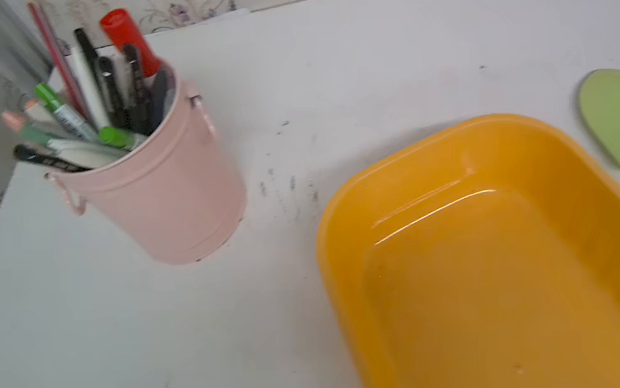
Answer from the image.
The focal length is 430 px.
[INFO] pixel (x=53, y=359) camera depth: 33.1 cm
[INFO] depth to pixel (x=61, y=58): 28.2 cm
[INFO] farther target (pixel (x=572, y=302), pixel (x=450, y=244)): pixel (x=450, y=244)
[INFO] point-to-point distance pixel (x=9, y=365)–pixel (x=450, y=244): 32.8 cm
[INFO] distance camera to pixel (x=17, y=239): 40.2 cm
